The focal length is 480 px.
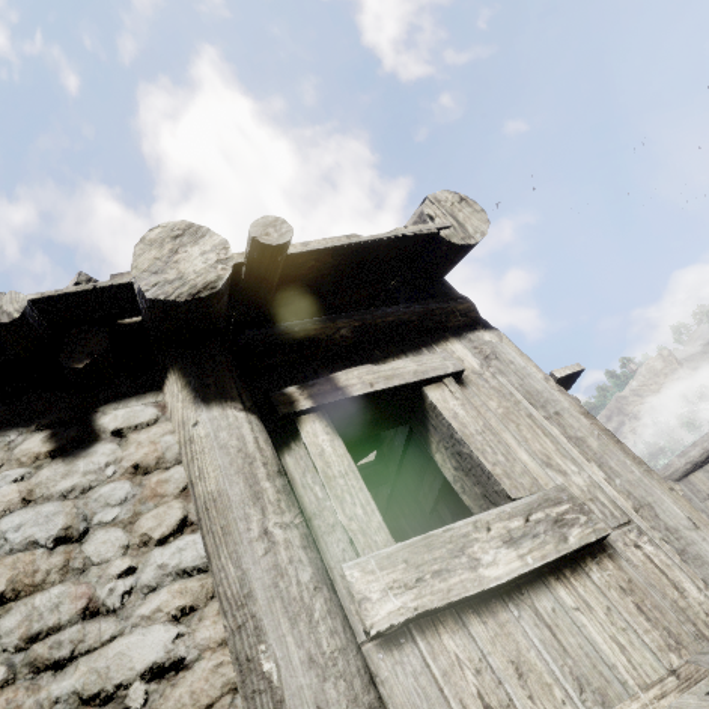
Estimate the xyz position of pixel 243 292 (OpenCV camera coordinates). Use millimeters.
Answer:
(-765, -419, 3209)

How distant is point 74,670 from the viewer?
177 centimetres

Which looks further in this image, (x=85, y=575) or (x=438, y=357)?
(x=438, y=357)

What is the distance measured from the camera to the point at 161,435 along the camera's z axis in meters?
2.66

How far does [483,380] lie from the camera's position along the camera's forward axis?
352cm

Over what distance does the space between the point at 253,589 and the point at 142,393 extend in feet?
4.83

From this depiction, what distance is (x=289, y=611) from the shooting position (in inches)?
75.1

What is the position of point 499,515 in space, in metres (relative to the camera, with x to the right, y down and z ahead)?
(0.74, 0.84, 2.58)

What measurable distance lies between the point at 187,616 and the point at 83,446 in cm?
115

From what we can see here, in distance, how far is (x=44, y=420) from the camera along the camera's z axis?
8.68ft

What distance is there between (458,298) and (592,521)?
1998 mm

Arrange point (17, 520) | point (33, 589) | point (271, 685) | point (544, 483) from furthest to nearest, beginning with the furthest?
point (544, 483)
point (17, 520)
point (33, 589)
point (271, 685)

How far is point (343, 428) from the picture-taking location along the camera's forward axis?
333 cm

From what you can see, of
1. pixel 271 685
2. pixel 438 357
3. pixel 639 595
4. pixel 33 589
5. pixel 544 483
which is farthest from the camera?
pixel 438 357

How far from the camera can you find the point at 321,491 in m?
2.67

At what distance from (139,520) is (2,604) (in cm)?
61

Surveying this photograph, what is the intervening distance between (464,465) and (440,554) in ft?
2.63

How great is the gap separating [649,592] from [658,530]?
1.28 ft

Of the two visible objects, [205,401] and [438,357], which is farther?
[438,357]

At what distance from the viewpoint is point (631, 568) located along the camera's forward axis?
2.57 meters

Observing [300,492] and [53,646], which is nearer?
[53,646]

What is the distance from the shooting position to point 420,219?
3.85 metres

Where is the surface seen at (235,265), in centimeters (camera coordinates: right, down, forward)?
(-78, -58, 306)
